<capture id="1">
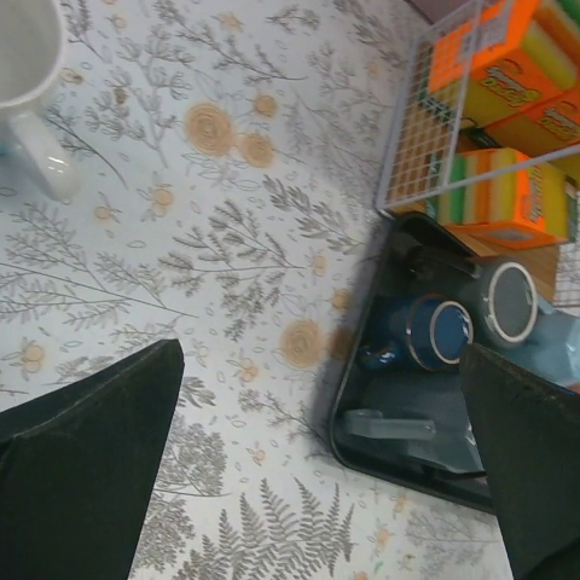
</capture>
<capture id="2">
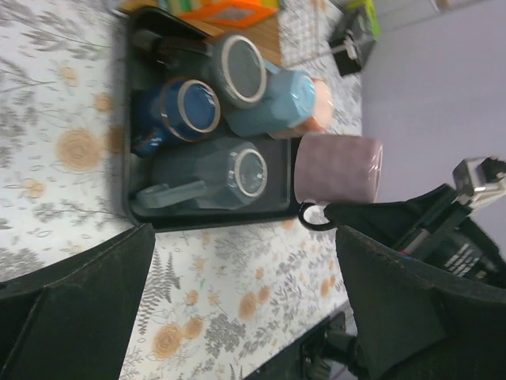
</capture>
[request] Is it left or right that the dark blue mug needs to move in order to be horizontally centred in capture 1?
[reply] left
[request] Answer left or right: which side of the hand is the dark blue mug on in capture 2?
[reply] left
